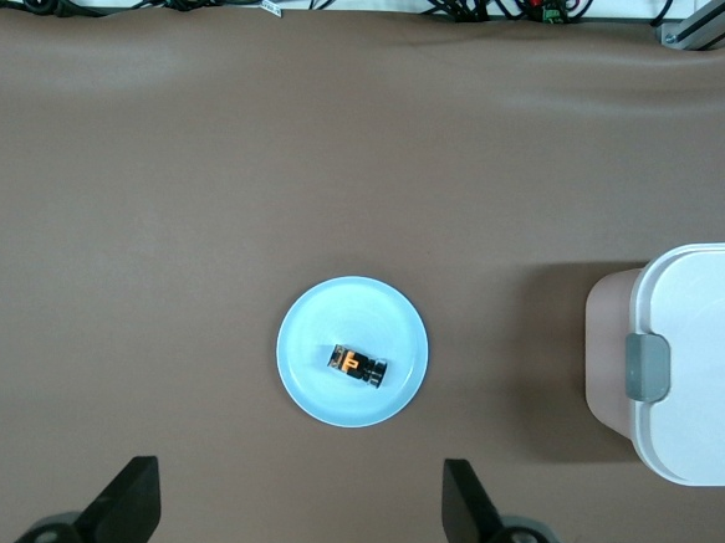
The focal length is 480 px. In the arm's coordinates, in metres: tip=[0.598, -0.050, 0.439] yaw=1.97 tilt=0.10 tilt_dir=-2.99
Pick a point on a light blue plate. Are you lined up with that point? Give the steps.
Light blue plate: pixel (309, 337)
Going straight down, the gripper lands at: (315, 357)
Error right in the picture ≈ -0.008 m
Error up in the picture ≈ 0.026 m
Picture right, in the arm's axes = (cos(yaw), sin(yaw)) = (cos(1.97), sin(1.97)) = (-0.389, 0.921)
Picture up, in the arm's axes = (-sin(yaw), cos(yaw)) = (-0.921, -0.389)
Move = error right × picture right + error up × picture up = -0.008 × (-0.389, 0.921) + 0.026 × (-0.921, -0.389) = (-0.021, -0.017) m
Goal = tip + move = (0.598, -0.050) + (-0.021, -0.017) = (0.577, -0.067) m
Distance to move = √((-0.021)² + (-0.017)²) = 0.027 m
Lined up (within 0.02 m)? 0.027 ≥ 0.02, so no
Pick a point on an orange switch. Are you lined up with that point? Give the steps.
Orange switch: pixel (358, 363)
Going straight down, the gripper lands at: (315, 357)
Error right in the picture ≈ 0.051 m
Error up in the picture ≈ -0.004 m
Picture right, in the arm's axes = (cos(yaw), sin(yaw)) = (cos(1.97), sin(1.97)) = (-0.389, 0.921)
Picture up, in the arm's axes = (-sin(yaw), cos(yaw)) = (-0.921, -0.389)
Move = error right × picture right + error up × picture up = 0.051 × (-0.389, 0.921) + (-0.004) × (-0.921, -0.389) = (-0.016, 0.049) m
Goal = tip + move = (0.598, -0.050) + (-0.016, 0.049) = (0.582, -0.001) m
Distance to move = √((-0.016)² + 0.049²) = 0.052 m
Lined up (within 0.02 m)? 0.052 ≥ 0.02, so no
